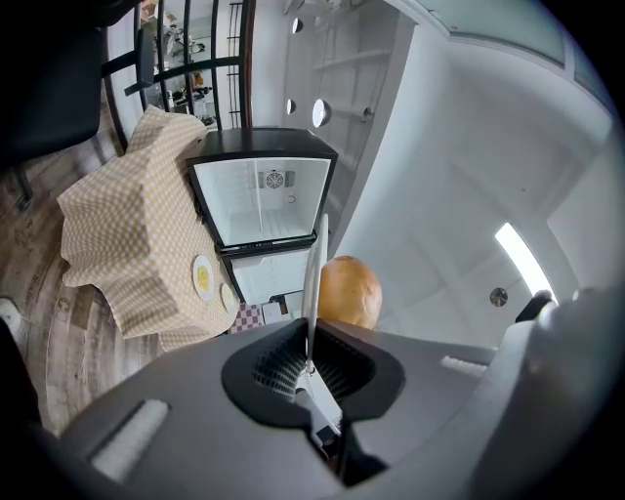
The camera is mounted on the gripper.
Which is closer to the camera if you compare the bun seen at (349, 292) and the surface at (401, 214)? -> the bun seen at (349, 292)
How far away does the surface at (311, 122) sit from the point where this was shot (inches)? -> 101.8 inches
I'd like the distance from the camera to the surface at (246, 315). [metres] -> 1.587 metres
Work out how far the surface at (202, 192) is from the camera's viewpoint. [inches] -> 15.0 inches
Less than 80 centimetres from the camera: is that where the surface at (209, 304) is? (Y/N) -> Y
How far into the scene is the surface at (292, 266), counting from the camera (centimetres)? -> 75.9 centimetres
